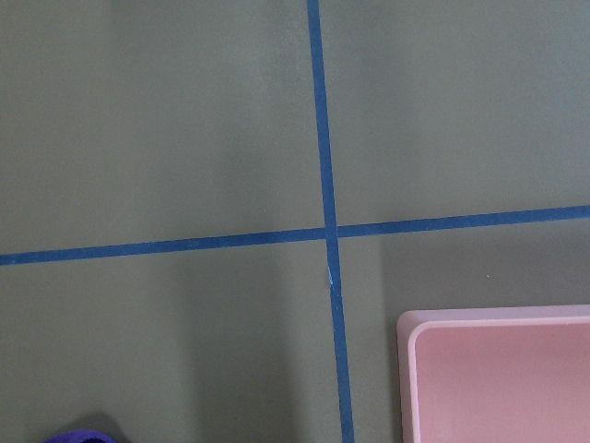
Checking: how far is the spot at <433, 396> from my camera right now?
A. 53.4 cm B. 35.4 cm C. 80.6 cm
B.

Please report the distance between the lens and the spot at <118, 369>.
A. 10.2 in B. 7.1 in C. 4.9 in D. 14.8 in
D.

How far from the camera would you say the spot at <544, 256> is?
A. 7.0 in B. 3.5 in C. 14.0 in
C.

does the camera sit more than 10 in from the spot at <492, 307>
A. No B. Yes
B.

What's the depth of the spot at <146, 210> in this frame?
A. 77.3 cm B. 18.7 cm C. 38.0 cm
C.

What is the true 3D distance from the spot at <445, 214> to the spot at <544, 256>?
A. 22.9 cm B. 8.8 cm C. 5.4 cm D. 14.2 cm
B.

